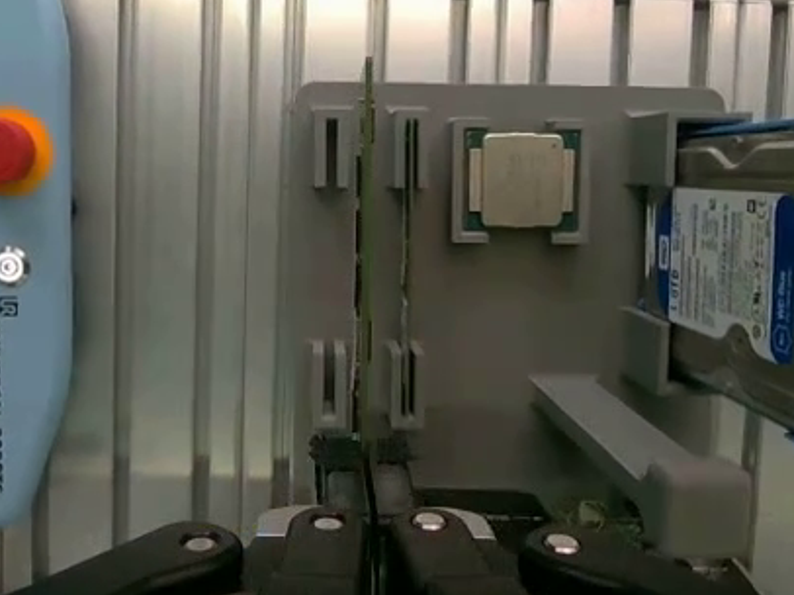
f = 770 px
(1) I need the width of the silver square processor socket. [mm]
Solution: 38 millimeters.
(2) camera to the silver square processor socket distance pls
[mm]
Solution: 356 millimeters.
